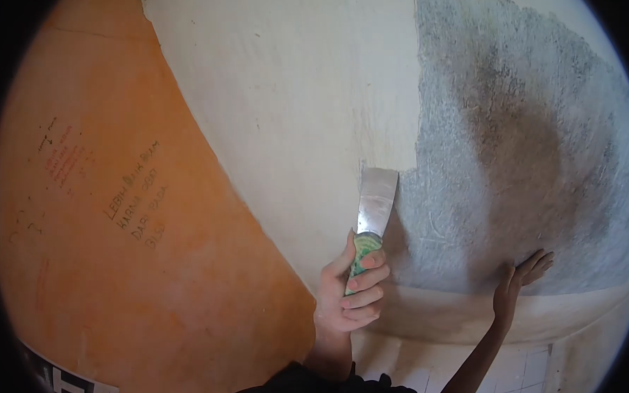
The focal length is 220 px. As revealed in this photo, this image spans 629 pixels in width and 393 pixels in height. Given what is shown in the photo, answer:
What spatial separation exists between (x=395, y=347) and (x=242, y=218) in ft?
4.683

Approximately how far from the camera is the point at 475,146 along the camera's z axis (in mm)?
169

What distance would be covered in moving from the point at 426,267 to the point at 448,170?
0.787 feet

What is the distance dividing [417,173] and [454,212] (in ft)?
0.275

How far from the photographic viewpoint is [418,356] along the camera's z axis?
1.170m

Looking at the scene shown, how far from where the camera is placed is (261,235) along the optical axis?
1.522ft

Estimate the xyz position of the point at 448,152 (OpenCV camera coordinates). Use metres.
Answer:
(0.138, -0.047, 0.190)

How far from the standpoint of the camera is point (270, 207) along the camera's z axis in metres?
0.388

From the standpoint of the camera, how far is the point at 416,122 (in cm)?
18.3

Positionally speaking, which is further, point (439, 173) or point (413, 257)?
point (413, 257)

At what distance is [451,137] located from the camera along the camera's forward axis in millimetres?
176

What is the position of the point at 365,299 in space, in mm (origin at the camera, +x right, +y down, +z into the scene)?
(57, 115, 219)

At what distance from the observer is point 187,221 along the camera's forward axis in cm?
29.0

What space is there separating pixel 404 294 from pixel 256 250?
39.2cm

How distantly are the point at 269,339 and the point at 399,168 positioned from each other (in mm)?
558

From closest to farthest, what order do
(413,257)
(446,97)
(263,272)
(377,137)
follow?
(446,97), (377,137), (413,257), (263,272)

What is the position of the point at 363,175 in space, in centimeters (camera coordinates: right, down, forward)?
(5.9, -2.6, 25.3)

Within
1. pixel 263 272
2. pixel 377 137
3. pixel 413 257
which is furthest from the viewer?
pixel 263 272

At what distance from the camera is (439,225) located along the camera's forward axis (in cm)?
27.0

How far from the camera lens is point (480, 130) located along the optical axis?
154 millimetres

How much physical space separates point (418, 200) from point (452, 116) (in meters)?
0.123

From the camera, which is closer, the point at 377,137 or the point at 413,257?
the point at 377,137

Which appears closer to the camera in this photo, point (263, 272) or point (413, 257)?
point (413, 257)
